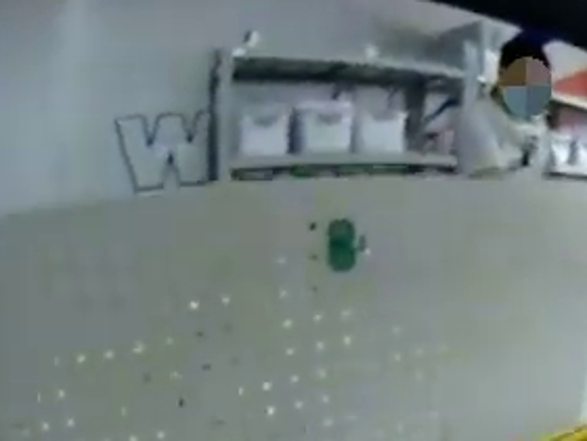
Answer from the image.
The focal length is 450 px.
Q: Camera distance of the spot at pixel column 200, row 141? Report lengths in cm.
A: around 278 cm
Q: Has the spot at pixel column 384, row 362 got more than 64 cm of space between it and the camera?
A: no
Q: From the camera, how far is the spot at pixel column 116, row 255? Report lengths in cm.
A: around 33 cm
